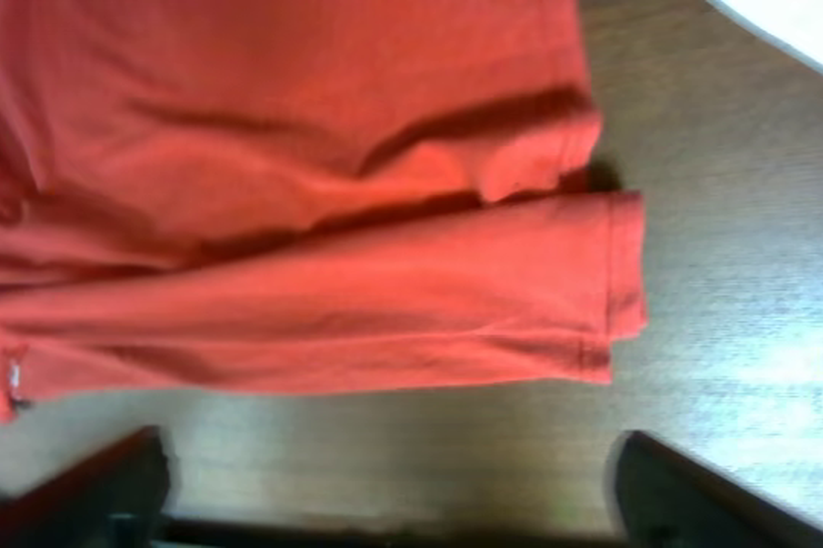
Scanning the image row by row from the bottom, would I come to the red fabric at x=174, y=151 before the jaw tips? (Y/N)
N.
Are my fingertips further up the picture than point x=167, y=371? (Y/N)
N.
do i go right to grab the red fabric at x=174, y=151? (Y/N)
N.
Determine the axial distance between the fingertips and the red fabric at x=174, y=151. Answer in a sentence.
The red fabric at x=174, y=151 lies ahead of the gripper tips, along the gripper axis, by 23 centimeters.
